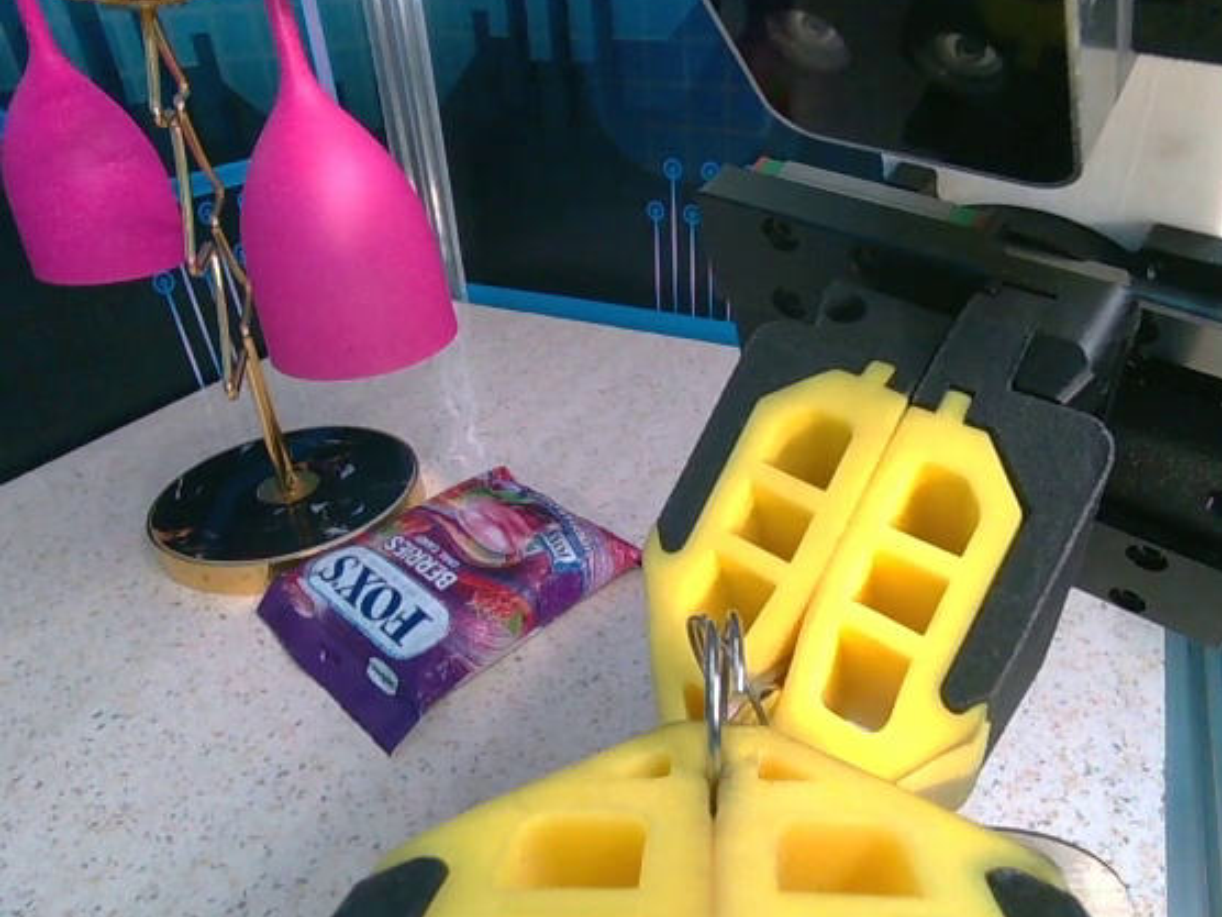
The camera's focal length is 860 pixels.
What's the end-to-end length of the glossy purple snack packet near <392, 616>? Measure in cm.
about 14.9 cm

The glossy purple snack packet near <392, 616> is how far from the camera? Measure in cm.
about 40.6 cm

